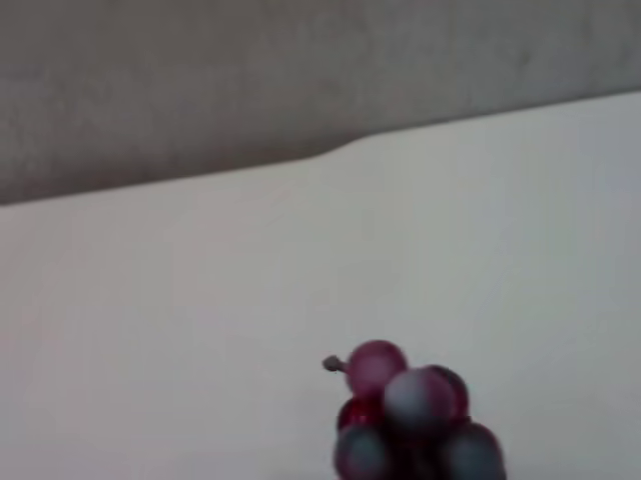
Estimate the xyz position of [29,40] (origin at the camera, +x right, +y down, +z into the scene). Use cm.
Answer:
(-22.5, -15.3, 46.4)

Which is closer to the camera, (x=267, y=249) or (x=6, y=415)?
(x=6, y=415)

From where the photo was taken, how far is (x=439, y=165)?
429mm

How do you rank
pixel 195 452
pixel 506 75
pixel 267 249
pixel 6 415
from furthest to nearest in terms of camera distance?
pixel 506 75, pixel 267 249, pixel 6 415, pixel 195 452

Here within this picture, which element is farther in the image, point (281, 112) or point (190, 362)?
point (281, 112)

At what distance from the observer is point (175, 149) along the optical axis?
1.656 feet

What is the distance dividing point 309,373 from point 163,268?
0.492ft

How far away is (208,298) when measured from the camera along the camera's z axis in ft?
1.185

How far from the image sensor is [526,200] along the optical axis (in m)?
0.377

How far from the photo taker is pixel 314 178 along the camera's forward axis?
1.468 ft

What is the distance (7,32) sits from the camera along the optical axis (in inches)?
18.17

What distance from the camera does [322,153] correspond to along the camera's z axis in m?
0.495

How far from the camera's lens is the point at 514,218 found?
36.5cm

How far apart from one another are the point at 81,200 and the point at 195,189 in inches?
3.88

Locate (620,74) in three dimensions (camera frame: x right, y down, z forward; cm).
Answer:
(20.7, -11.8, 43.3)

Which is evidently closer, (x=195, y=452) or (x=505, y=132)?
(x=195, y=452)

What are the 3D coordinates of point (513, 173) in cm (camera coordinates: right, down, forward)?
(12.3, -4.5, 40.3)

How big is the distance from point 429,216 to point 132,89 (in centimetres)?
25.8

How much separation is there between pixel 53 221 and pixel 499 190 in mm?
338

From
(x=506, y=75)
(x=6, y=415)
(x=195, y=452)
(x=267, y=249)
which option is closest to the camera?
(x=195, y=452)

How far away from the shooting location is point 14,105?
19.53 inches

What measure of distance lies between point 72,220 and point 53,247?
0.033 meters

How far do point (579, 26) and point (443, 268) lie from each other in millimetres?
209
